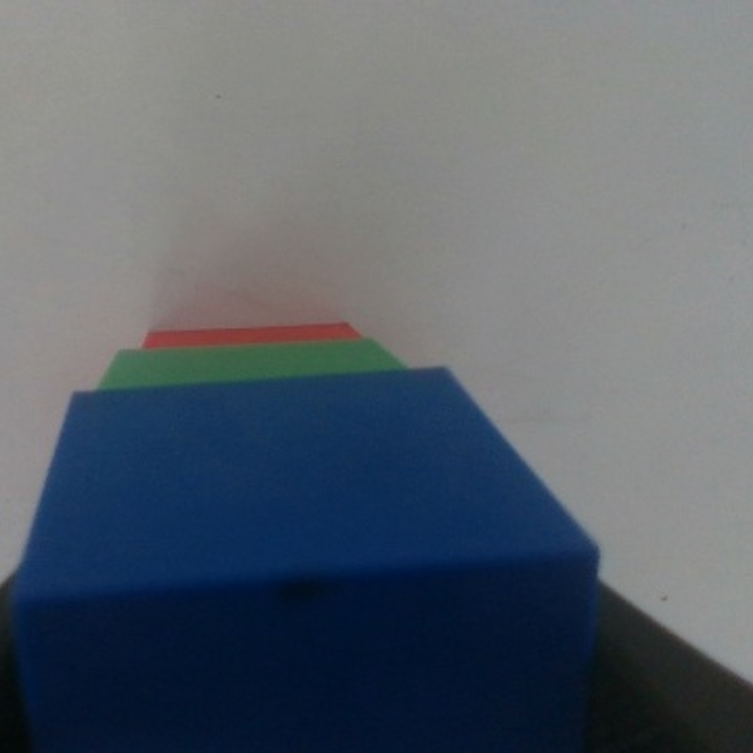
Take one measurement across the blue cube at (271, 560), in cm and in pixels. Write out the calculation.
Physical size ~ 6.0 cm
Edge pixels: (21, 560), (597, 560)
Apparent size = 597 - 21 = 576 px
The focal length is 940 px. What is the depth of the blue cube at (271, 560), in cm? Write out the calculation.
Distance from the camera = focal length * physical size / apparent size = 940 * 6.0 / 576 = 9.8 cm
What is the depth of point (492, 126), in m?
0.225
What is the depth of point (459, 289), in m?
0.231
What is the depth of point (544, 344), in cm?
23.4
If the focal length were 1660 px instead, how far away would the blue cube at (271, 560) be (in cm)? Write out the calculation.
Distance from the camera = focal length * physical size / apparent size = 1660 * 6.0 / 576 = 17.3 cm
